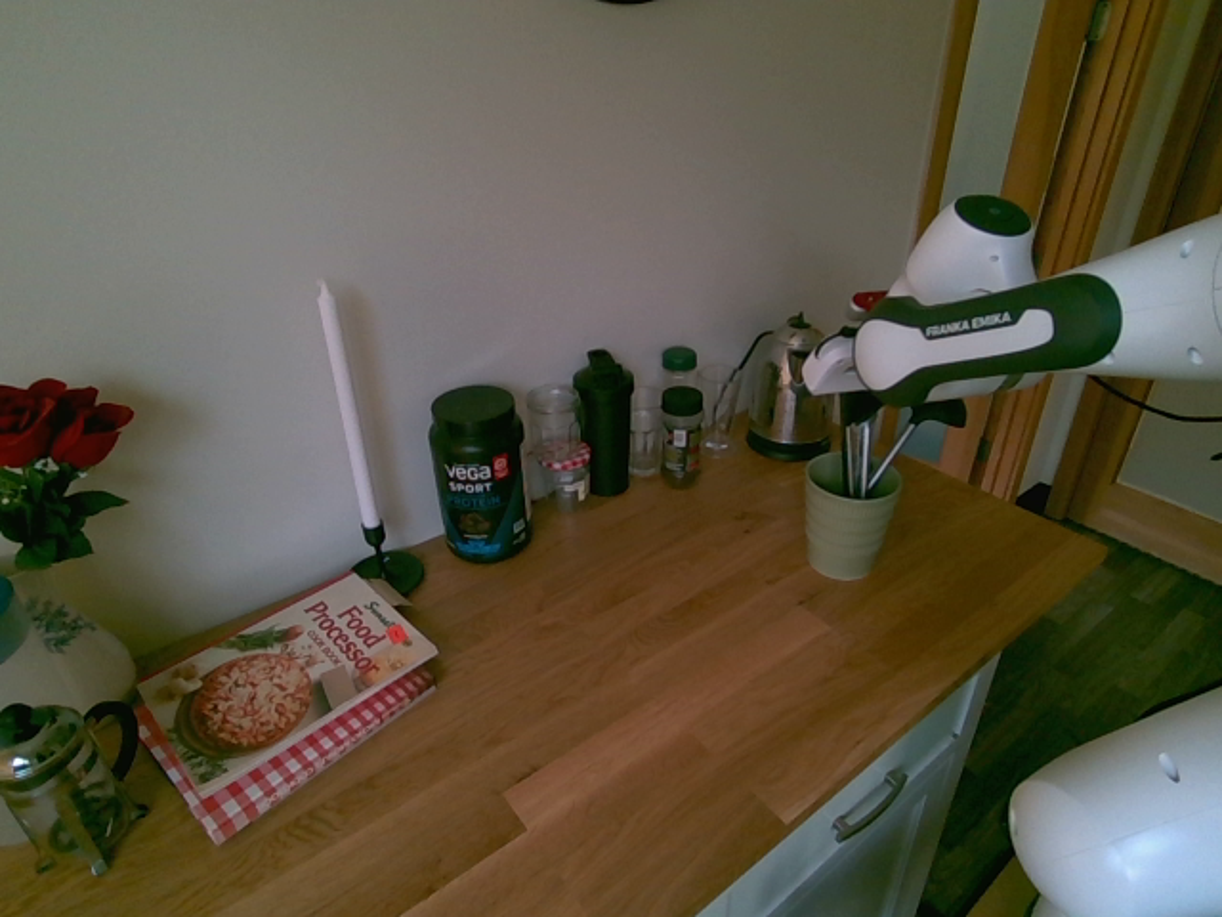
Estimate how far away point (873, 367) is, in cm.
67.0
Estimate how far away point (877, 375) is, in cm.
66.8
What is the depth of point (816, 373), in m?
0.83
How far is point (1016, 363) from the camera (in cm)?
54.5
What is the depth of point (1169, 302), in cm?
46.4
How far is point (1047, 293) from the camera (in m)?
0.52
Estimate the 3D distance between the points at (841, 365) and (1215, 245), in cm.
38.8
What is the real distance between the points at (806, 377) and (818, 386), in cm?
1.7
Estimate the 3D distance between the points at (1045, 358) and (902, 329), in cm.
13.3
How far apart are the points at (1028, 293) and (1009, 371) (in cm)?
5.7
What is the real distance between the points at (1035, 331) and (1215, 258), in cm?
10.5
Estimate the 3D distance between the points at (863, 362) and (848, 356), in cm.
12.8
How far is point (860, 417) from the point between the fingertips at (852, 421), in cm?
1.7
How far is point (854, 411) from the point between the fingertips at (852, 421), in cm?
4.5
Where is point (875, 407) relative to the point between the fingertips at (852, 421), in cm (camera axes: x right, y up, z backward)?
1.5, 1.4, 4.2
